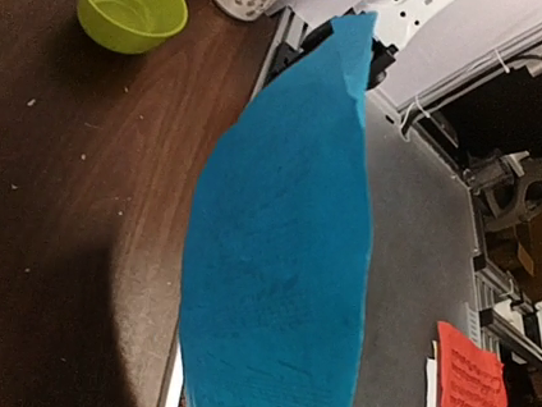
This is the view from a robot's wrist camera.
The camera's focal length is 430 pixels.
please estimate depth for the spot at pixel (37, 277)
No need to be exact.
The distance between the lens and the spot at pixel (37, 277) is 26 centimeters.
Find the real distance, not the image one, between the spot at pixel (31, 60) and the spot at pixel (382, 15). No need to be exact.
The distance separating the spot at pixel (31, 60) and the spot at pixel (382, 15) is roughly 34 centimeters.
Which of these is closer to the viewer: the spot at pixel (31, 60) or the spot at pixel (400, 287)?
Measured from the camera, the closer of the spot at pixel (31, 60) and the spot at pixel (400, 287) is the spot at pixel (31, 60).
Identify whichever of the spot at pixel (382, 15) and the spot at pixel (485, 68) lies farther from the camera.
Between the spot at pixel (382, 15) and the spot at pixel (485, 68), the object deeper in the scene is the spot at pixel (485, 68).
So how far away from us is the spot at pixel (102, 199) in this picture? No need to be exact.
The depth of the spot at pixel (102, 199) is 32 centimeters.
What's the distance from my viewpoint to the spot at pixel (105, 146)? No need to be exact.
Relative to the camera, the spot at pixel (105, 146) sits at a depth of 34 centimeters.
